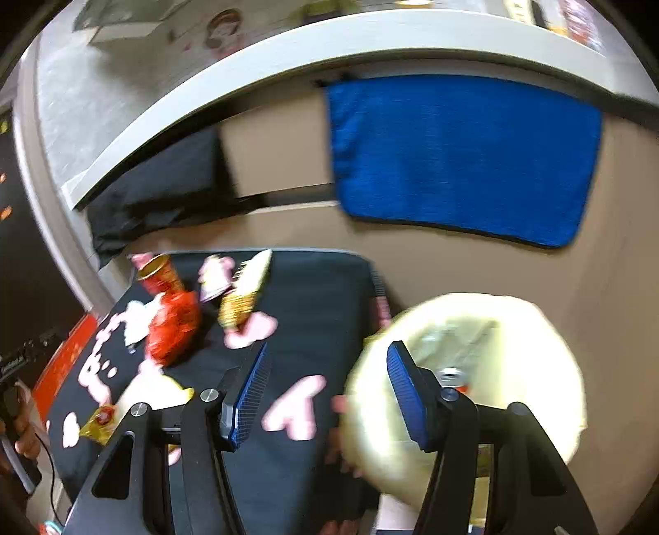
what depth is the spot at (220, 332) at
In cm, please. I'd estimate 32.4 cm.
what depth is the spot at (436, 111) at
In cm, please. I'd estimate 21.5 cm.
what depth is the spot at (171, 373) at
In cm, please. I'd estimate 28.0 cm.
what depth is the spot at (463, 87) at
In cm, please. I'd estimate 18.6 cm.
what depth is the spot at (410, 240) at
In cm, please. I'd estimate 33.4 cm.
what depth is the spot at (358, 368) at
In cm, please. I'd estimate 24.2 cm.
